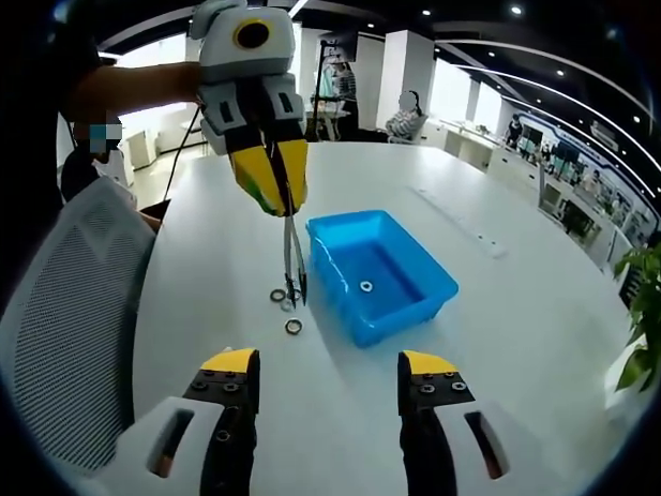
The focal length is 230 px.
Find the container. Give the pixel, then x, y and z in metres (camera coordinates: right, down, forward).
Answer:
(394, 316), at (0.055, 0.059, 0.182)

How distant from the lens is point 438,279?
236 millimetres

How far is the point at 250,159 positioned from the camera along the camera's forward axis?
0.123 meters

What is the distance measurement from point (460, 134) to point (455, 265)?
3129 mm

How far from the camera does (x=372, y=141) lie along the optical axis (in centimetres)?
223.3

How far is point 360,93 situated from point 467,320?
14.783 feet

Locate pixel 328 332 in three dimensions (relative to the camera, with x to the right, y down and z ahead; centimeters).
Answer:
(-0.2, 8.8, 22.3)

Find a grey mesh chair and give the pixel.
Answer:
(62, 312)

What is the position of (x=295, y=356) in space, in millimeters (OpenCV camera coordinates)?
(-34, 104, 199)

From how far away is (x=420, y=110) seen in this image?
6.629 feet

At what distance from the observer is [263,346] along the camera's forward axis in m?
0.203

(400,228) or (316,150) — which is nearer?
(400,228)

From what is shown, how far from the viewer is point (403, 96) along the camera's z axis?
6.823 ft

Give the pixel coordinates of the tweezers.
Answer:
(295, 258)

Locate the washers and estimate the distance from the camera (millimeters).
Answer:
(279, 296), 254 millimeters

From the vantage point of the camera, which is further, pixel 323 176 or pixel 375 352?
pixel 323 176

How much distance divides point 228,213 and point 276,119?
29.2cm

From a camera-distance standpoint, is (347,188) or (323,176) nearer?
(347,188)

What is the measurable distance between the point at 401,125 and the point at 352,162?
185.1cm

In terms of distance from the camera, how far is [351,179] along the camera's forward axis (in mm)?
543

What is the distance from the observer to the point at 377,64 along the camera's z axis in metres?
3.218
